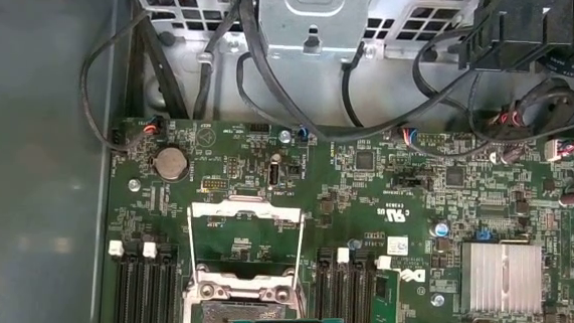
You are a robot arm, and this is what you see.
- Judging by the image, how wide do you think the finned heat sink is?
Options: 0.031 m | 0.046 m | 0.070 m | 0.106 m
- 0.046 m
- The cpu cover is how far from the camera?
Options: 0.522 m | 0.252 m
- 0.252 m
